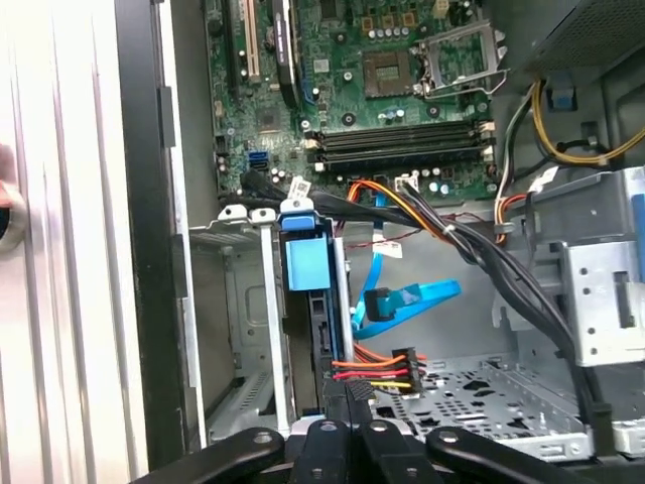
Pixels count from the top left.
What should the robot do to move the blue block at (x=307, y=257) to where the motherboard at (x=335, y=91) is? Give the distances along the camera's left/right, up/down and forward/back. Answer in centimetres. right by 2.0 / up by 14.4 / forward by 14.7
Does the blue block at (x=307, y=257) come in narrower than 0.9 centimeters? Return a boolean. false
